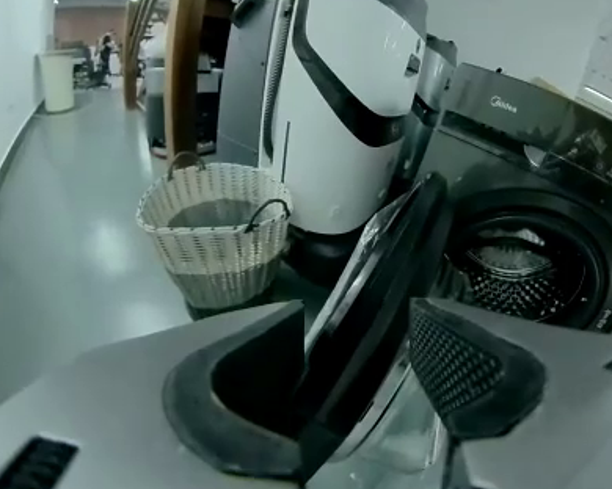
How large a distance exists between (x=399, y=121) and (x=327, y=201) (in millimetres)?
375

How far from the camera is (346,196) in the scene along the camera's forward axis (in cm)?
73.7

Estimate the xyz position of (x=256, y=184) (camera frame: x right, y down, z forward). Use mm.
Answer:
(-177, -206, 820)

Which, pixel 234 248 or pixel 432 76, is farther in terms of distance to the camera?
pixel 432 76

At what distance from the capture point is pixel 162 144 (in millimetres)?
1449

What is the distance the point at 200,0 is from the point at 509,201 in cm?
154.2

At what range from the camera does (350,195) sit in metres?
0.737

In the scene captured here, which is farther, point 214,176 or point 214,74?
point 214,74

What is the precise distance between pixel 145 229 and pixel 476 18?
6.837 feet

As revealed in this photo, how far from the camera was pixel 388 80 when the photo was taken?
536mm

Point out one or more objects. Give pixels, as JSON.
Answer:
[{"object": "door", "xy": [378, 289]}]

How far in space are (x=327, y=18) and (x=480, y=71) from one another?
0.441 m

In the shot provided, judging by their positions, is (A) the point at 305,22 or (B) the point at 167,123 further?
(B) the point at 167,123

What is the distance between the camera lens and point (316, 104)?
57.7 cm

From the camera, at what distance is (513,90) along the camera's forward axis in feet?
0.743

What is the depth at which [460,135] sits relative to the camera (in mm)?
328

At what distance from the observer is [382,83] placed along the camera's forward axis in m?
0.532

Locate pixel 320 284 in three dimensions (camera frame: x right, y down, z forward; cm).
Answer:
(5.5, 15.5, 93.4)
